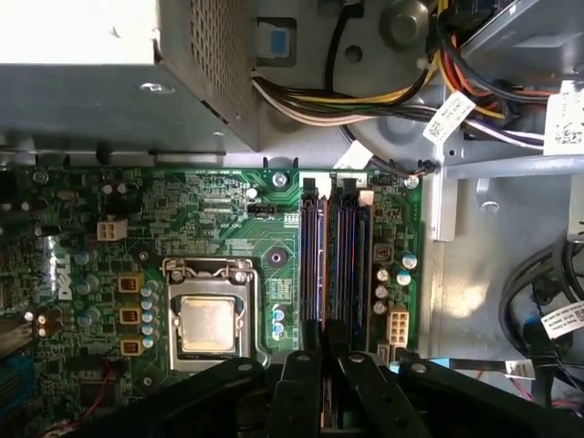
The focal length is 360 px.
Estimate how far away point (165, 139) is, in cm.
15.0
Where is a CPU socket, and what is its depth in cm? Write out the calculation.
Position in the image: (213, 300)
Endpoints: (168, 316), (258, 308)
Apparent size = √((258 − 168)² + (316 − 308)²) = 90 px
True size ≈ 5.1 cm
Distance = focal length × true size / apparent size = 360 × 5.1 / 90 = 20.4 cm
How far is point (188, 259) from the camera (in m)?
0.201
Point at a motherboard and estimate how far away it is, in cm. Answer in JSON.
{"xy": [144, 277], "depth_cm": 20.4}
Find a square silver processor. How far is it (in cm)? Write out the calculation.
Position in the image: (207, 317)
Endpoints: (181, 324), (234, 324)
Apparent size = 234 − 181 = 53 px
True size ≈ 3.0 cm
Distance = focal length × true size / apparent size = 360 × 3.0 / 53 = 20.4 cm
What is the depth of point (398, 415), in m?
0.080
